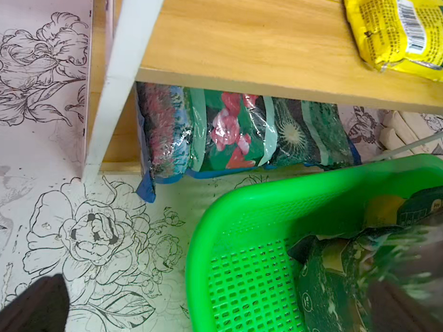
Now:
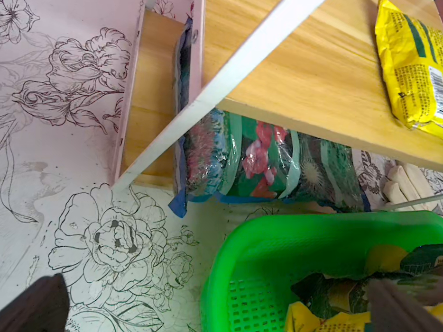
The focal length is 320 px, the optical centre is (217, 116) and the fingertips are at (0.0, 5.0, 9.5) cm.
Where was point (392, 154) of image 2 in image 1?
[362, 102]
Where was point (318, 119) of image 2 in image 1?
[266, 76]
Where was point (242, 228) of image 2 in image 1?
[218, 203]
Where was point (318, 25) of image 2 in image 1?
out of view
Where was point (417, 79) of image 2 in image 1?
[383, 14]
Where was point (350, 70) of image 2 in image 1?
[307, 15]
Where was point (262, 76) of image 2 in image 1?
[193, 36]
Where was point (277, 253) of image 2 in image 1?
[265, 221]
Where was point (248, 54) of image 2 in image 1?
[141, 10]
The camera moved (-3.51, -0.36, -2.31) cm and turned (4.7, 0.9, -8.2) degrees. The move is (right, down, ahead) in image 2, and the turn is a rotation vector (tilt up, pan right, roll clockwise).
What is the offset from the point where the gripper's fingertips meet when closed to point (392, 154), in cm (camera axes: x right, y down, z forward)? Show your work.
In image 1: (362, 102)
Lens distortion: small
With the camera's turn undone = (362, 102) rotated by (-4.7, -0.9, 8.2) degrees = (355, 149)
Shift in x = 355 - 392 = -37 px
Pixels from centre = 355 - 217 = 138 px
Depth = (focal length * move right - pixels from centre * move ahead) / shift = (320 * (-3.51) - 138 * (-2.31)) / (-37) = (-1123.2 - (-318.78)) / (-37) = -804.42 / (-37) = 21.7 cm
Right of the camera ≈ 12.0 cm
Down from the camera ≈ 2.4 cm
From the fingertips = (right, down, depth) - fingertips = (12.0, 2.4, 21.7) - (0.0, 5.0, 9.5) = (12.0, -2.6, 12.2) cm
Between the fingers? no
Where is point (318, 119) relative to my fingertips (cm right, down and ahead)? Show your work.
In image 1: (266, 76)
Lens distortion: small
With the camera's turn undone = (266, 76) rotated by (-4.7, -0.9, 8.2) degrees = (264, 109)
Shift in x = 264 - 318 = -54 px
Pixels from centre = 264 - 217 = 47 px
Depth = (focal length * move right - pixels from centre * move ahead) / shift = (320 * (-3.51) - 47 * (-2.31)) / (-54) = (-1123.2 - (-108.57)) / (-54) = -1014.63 / (-54) = 18.8 cm
Right of the camera = (x - centre x) * depth / focal length = (318 - 217) * 18.8 / 320 = 5.9 cm
Down from the camera = (y - centre y) * depth / focal length = (119 - 116) * 18.8 / 320 = 0.2 cm
From the fingertips = (right, down, depth) - fingertips = (5.9, 0.2, 18.8) - (0.0, 5.0, 9.5) = (5.9, -4.8, 9.3) cm
Between the fingers? no
